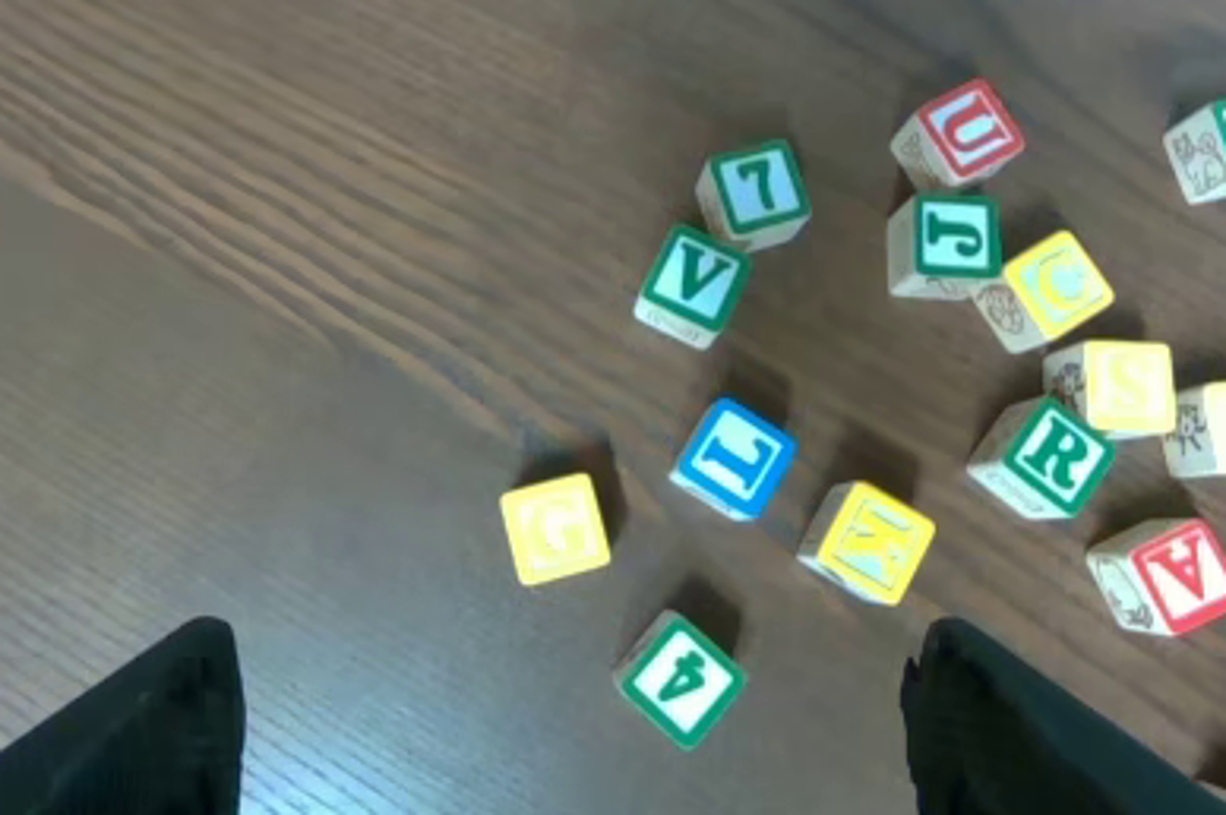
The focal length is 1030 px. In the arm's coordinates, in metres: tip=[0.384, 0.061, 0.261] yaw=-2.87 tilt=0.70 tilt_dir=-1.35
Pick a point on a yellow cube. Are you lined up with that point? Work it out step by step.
Yellow cube: pixel (554, 532)
Where the gripper would land, going straight down: (528, 600)
Offset right in the image ≈ 0.008 m
Offset up in the image ≈ 0.022 m
Image right, in the arm's axes = (cos(yaw), sin(yaw)) = (cos(-2.87), sin(-2.87)) = (-0.963, -0.268)
Image up, in the arm's axes = (-sin(yaw), cos(yaw)) = (0.268, -0.963)
Move = offset right · image right + offset up · image up = 0.008 · (-0.963, -0.268) + 0.022 · (0.268, -0.963) = (-0.002, -0.023) m
New position = tip + move = (0.384, 0.061) + (-0.002, -0.023) = (0.382, 0.038) m
Distance to move = √((-0.002)² + (-0.023)²) = 0.023 m
Lined up (within 0.02 m)? 0.023 ≥ 0.02, so no
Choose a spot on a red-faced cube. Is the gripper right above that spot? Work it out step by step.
Red-faced cube: pixel (955, 143)
Where the gripper would land, going straight down: (528, 600)
Offset right in the image ≈ 0.147 m
Offset up in the image ≈ 0.157 m
Image right, in the arm's axes = (cos(yaw), sin(yaw)) = (cos(-2.87), sin(-2.87)) = (-0.963, -0.268)
Image up, in the arm's axes = (-sin(yaw), cos(yaw)) = (0.268, -0.963)
Move = offset right · image right + offset up · image up = 0.147 · (-0.963, -0.268) + 0.157 · (0.268, -0.963) = (-0.099, -0.191) m
New position = tip + move = (0.384, 0.061) + (-0.099, -0.191) = (0.285, -0.130) m
Distance to move = √((-0.099)² + (-0.191)²) = 0.215 m
Lined up (within 0.02 m)? 0.215 ≥ 0.02, so no
